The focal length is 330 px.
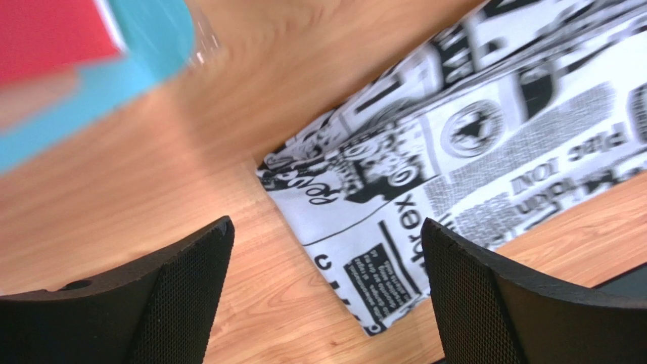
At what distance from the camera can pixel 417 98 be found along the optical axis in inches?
9.86

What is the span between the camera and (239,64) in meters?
0.24

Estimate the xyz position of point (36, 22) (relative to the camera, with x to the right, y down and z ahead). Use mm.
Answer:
(-176, -98, 196)

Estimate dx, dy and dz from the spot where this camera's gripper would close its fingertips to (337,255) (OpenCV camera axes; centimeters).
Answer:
(0.9, 3.9, 12.5)

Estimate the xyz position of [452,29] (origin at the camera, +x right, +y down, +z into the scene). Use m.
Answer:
(0.089, -0.112, 0.233)

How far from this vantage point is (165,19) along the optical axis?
0.22 meters

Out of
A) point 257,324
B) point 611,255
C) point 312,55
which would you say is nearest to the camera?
point 312,55

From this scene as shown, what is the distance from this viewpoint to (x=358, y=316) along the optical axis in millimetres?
289

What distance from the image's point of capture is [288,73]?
245 millimetres

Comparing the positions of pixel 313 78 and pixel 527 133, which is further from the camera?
pixel 527 133

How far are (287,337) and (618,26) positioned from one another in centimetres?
38.4

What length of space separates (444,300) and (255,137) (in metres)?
0.19

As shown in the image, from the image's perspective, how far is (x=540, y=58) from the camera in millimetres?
245

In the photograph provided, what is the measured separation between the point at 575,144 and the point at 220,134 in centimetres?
30.8

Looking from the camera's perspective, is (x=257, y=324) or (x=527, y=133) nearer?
(x=527, y=133)

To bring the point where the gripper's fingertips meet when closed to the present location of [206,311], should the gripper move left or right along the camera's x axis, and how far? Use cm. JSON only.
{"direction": "left", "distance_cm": 4.3}

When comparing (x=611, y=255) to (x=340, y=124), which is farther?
(x=611, y=255)

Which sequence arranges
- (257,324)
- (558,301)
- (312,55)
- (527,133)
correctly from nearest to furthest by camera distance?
(558,301), (312,55), (527,133), (257,324)

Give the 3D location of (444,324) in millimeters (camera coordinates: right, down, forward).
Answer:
(42, 51, 119)

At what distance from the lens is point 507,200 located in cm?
30.1

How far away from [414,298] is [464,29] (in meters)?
0.22

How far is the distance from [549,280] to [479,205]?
0.23 meters

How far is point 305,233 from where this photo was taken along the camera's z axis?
0.26 m

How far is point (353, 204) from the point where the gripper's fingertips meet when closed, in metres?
0.11

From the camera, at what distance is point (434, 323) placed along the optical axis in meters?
0.35

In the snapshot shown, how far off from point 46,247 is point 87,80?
0.14m

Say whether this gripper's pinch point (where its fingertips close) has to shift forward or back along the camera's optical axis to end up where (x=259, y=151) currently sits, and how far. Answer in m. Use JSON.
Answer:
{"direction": "forward", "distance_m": 0.110}
